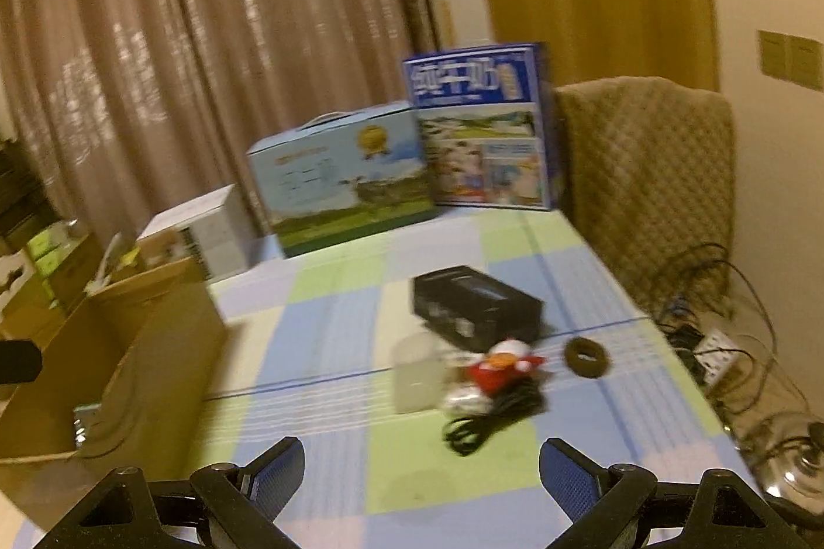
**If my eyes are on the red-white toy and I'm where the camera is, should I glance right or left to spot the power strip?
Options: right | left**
right

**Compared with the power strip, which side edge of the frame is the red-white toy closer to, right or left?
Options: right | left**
left

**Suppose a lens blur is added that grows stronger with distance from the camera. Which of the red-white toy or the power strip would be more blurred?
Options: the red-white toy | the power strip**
the power strip

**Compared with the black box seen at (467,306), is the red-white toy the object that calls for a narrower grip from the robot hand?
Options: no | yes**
yes

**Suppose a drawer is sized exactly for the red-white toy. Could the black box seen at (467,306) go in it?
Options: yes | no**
no

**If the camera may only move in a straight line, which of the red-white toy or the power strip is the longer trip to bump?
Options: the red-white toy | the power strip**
the power strip

